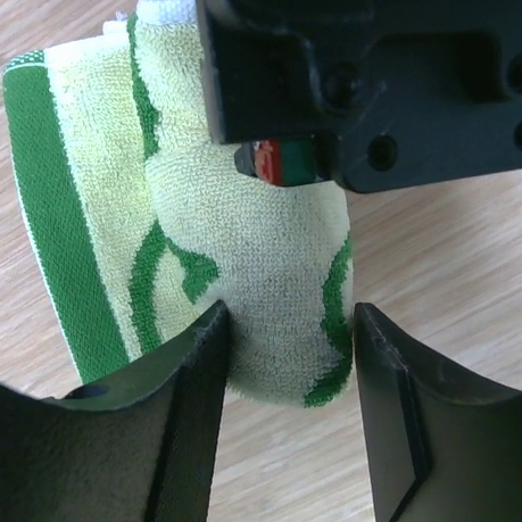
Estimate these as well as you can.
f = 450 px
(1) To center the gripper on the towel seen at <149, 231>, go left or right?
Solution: left
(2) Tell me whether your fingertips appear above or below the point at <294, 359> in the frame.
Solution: above
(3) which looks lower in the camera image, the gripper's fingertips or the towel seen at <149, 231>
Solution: the gripper's fingertips
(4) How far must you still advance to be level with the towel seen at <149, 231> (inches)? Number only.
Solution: 0.6
